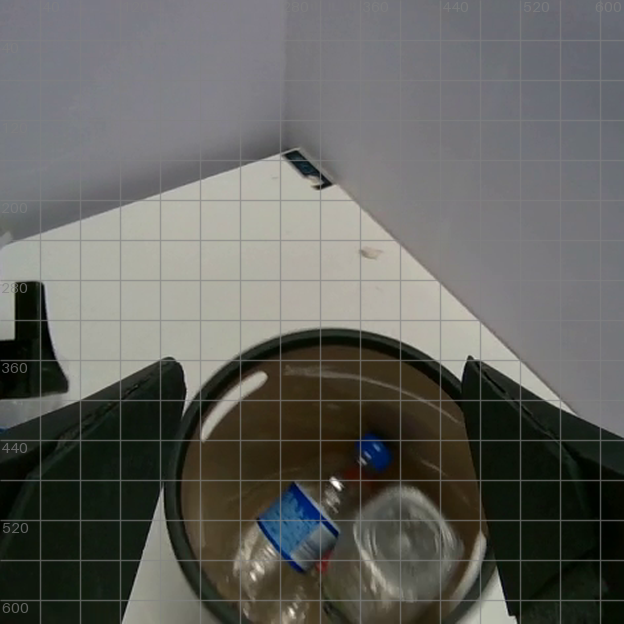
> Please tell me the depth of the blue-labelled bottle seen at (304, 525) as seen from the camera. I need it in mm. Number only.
378
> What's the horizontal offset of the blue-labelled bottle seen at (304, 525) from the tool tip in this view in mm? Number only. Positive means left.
23
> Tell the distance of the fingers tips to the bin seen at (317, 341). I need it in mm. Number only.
203
